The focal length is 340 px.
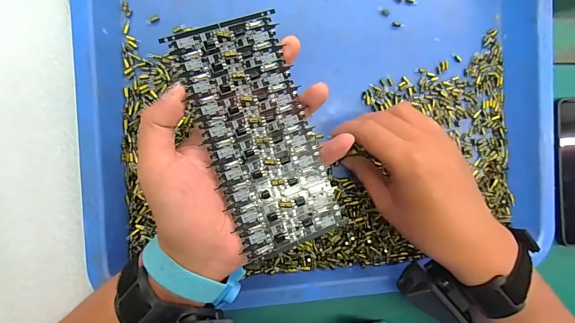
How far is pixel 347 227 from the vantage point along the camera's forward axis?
1.102 feet

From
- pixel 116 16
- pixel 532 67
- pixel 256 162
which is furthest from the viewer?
pixel 532 67

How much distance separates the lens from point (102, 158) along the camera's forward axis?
277 mm

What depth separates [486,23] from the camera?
353 millimetres

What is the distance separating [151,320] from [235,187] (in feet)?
0.337

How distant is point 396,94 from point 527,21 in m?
0.149

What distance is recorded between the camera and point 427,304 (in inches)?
11.63

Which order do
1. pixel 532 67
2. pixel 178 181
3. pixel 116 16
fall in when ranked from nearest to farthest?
pixel 178 181, pixel 116 16, pixel 532 67

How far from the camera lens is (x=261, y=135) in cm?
23.9

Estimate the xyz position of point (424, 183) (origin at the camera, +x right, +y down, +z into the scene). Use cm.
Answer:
(9.9, 1.6, 24.5)

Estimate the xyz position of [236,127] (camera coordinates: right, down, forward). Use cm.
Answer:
(-3.6, -2.4, 23.4)

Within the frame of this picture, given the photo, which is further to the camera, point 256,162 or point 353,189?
point 353,189

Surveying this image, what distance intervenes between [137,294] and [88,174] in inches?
4.43

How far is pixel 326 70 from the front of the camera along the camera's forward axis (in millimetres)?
322

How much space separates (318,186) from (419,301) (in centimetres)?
14.2

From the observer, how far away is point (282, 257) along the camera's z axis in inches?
12.77

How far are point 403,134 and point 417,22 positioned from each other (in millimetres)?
153

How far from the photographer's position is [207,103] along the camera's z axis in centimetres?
23.0

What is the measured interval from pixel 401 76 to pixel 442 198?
0.145 metres

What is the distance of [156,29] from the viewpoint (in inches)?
12.01

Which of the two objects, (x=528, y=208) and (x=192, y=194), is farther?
(x=528, y=208)

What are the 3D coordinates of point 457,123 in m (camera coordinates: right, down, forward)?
(0.178, -0.040, 0.351)

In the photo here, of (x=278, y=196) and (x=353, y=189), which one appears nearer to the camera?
(x=278, y=196)
